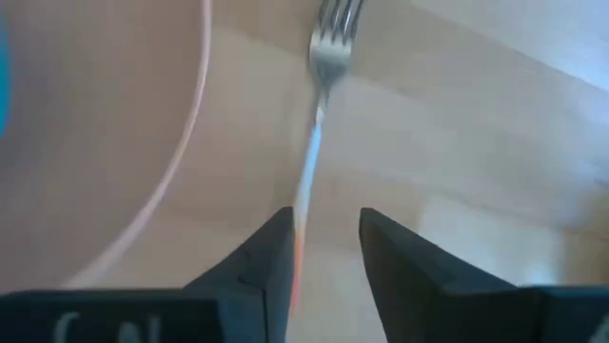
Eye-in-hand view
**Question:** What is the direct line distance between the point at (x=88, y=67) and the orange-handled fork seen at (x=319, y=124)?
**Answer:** roughly 11.1 cm

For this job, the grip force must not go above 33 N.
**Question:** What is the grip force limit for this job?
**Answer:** 33 N

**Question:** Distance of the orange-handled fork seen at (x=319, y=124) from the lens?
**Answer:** roughly 16.6 cm

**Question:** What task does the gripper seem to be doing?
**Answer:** Picking up or placing a fork

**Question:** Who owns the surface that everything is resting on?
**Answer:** Can't tell from the photo

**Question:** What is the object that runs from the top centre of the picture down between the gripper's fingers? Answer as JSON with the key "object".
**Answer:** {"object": "fork"}

